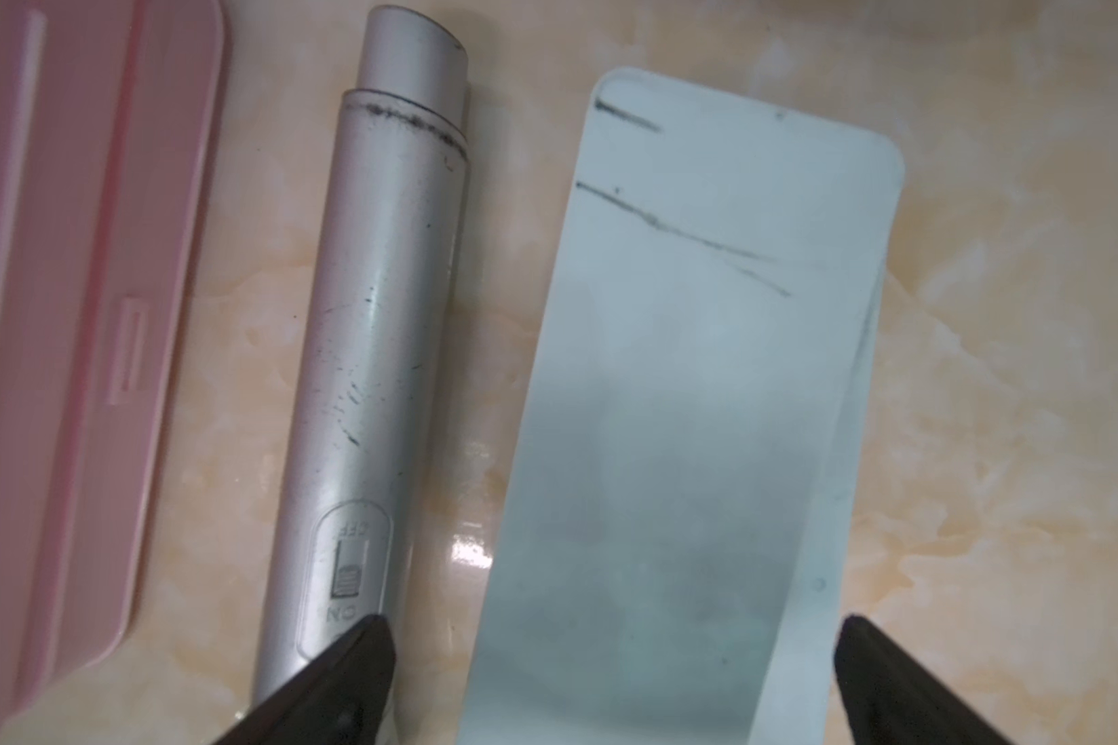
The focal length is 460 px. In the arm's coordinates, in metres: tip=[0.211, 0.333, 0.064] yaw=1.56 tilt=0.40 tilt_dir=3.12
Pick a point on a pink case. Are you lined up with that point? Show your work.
Pink case: at (99, 77)
Where the gripper would land: (618, 639)
Error right in the image ≈ -0.114 m
Error up in the image ≈ 0.113 m
Image right, in the arm's axes = (cos(yaw), sin(yaw)) = (cos(1.56), sin(1.56)) = (0.011, 1.000)
Image up, in the arm's axes = (-sin(yaw), cos(yaw)) = (-1.000, 0.011)
Move = error right · image right + error up · image up = -0.114 · (0.011, 1.000) + 0.113 · (-1.000, 0.011) = (-0.114, -0.113) m
New position = tip + move = (0.211, 0.333) + (-0.114, -0.113) = (0.097, 0.220) m
Distance to move = √((-0.114)² + (-0.113)²) = 0.161 m
Lined up (within 0.02 m)? 0.161 ≥ 0.02, so no
